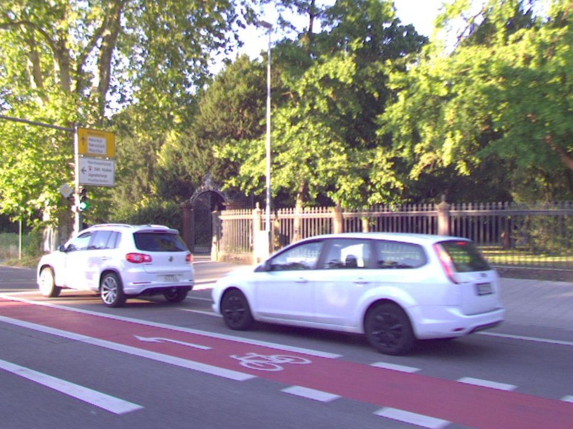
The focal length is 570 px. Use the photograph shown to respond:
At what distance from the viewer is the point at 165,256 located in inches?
445

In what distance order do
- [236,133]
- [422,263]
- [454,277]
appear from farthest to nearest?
1. [236,133]
2. [422,263]
3. [454,277]

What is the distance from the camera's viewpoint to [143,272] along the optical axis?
10.9m

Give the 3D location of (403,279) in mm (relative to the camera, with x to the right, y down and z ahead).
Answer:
(1394, 769, 6952)

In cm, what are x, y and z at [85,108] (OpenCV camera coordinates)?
(-828, -423, 2315)

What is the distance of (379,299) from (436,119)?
10489 mm

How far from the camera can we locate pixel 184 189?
43.7 m

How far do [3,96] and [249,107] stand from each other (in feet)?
57.5

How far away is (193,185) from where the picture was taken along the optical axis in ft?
135

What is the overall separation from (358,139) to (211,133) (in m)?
20.5

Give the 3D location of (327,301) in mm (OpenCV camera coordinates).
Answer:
(531, 1109, 7564)

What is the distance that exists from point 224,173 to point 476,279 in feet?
119

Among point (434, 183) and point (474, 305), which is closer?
point (474, 305)

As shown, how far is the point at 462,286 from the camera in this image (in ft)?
21.9

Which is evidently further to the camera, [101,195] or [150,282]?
[101,195]

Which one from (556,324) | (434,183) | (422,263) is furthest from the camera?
(434,183)

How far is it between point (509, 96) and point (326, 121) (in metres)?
8.49

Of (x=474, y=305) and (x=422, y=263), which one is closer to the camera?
(x=474, y=305)

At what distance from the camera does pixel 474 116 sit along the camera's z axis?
1581 centimetres

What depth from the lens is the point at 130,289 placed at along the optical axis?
1088 cm

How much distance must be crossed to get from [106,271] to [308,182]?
1117 centimetres

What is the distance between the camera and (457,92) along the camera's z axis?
51.9ft

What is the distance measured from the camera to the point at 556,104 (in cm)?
1368
